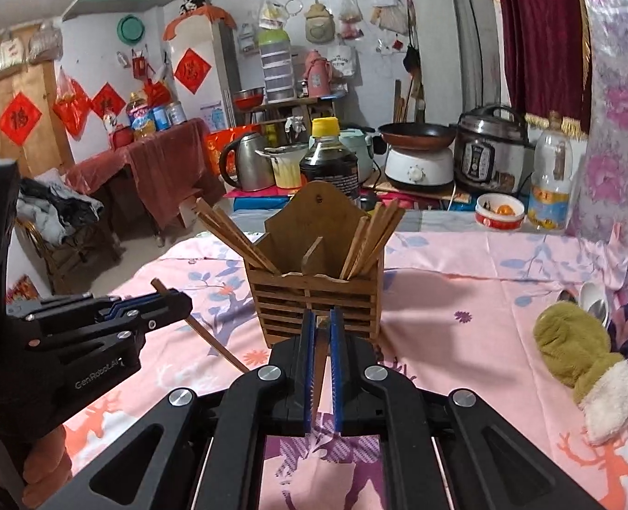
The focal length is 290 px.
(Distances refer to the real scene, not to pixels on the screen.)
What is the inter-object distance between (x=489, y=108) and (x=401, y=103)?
4.991 ft

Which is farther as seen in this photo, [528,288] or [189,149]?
[189,149]

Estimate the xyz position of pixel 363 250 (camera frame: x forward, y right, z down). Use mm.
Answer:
(243, 43, -4)

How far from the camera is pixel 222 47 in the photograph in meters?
1.888

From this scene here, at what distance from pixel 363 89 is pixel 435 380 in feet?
7.670

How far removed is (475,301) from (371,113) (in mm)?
2189

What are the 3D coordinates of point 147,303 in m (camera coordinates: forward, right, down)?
(0.151, -0.102, 0.030)

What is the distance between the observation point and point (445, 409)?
65 millimetres

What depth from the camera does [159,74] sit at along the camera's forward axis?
218.4 centimetres

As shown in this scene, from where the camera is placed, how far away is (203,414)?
0.067 meters

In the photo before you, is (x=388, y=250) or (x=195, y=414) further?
(x=388, y=250)

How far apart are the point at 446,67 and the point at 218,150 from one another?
1827 millimetres

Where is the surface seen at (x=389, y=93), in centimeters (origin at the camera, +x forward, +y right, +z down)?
(200.1, 60.8, -131.8)

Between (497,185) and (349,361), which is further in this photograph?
(497,185)

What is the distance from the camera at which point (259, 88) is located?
187.5 cm

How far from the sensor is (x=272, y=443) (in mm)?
233

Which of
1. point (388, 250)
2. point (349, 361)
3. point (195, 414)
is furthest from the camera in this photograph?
point (388, 250)

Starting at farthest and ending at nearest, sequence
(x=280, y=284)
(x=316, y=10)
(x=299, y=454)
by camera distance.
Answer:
(x=316, y=10) > (x=280, y=284) > (x=299, y=454)

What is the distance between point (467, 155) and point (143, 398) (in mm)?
938

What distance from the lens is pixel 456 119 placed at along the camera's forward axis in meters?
1.789

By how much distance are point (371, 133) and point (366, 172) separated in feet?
0.433

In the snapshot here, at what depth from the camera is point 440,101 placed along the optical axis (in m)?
1.763

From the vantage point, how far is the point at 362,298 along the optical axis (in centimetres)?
28.2
